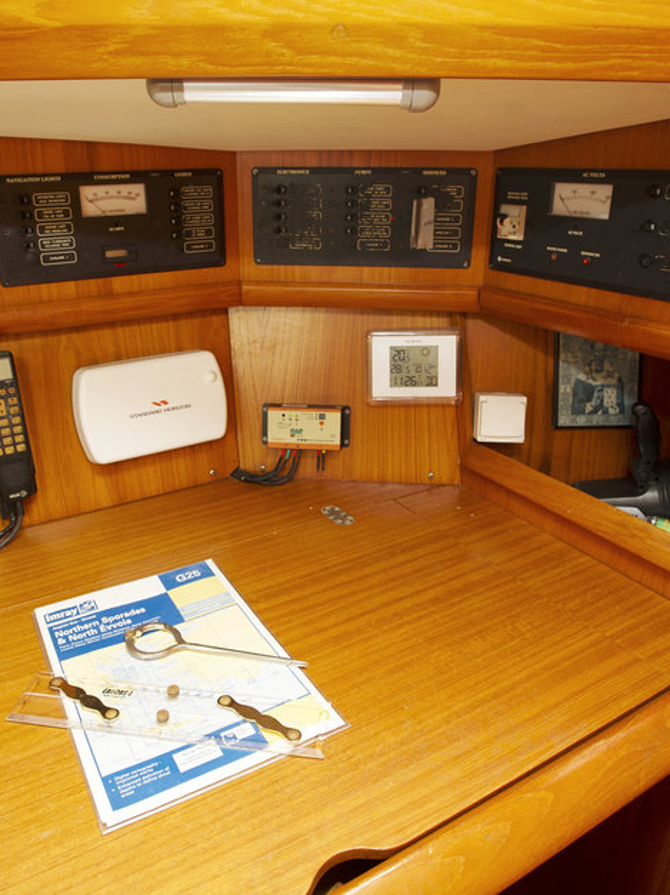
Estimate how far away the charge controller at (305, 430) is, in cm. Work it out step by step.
Endpoints: (261, 426), (350, 428)
True span ≈ 15.3 cm
Apparent span = √((350 - 261)² + (428 - 426)²) = 89 px
Focal length ≈ 670 px
Distance from the camera = focal length · true span / apparent span = 670 · 15.3 / 89 = 115.2 cm
